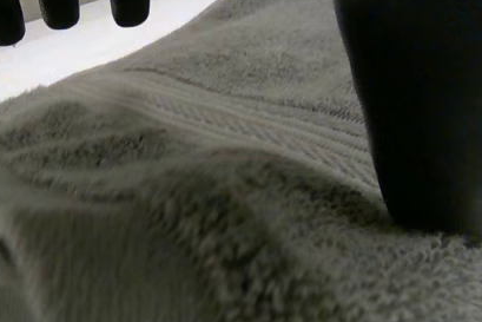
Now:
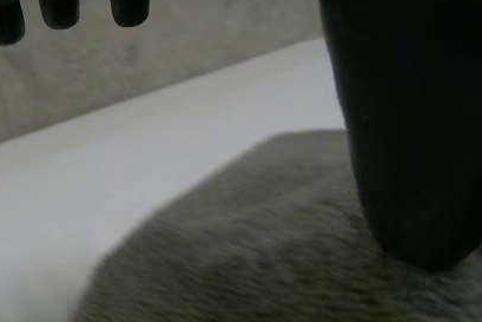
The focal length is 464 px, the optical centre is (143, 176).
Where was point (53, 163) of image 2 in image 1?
[9, 59]
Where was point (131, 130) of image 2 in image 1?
[93, 26]
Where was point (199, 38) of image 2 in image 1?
out of view
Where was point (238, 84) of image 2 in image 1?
out of view
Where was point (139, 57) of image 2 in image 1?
out of view
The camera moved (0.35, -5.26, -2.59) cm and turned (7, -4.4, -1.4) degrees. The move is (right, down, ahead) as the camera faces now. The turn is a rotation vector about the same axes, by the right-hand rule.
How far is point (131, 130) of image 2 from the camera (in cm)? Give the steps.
In image 1: (93, 26)
Lens distortion: small
Corrected for the turn = (93, 26) rotated by (-7, 4.4, 1.4) degrees = (133, 86)
Parallax in y = 86 - 130 = -44 px
Pixels from centre = 86 - 176 = -90 px
Depth = (focal length · move down - pixels from centre · move ahead) / parallax = (464 · (-5.26) - (-90) · (-2.59)) / (-44) = (-2440.64 - 233.1) / (-44) = -2673.74 / (-44) = 60.8 cm
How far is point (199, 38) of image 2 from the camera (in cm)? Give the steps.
In image 1: out of view, so can't triangulate
Estimated depth ≈ 78.6 cm
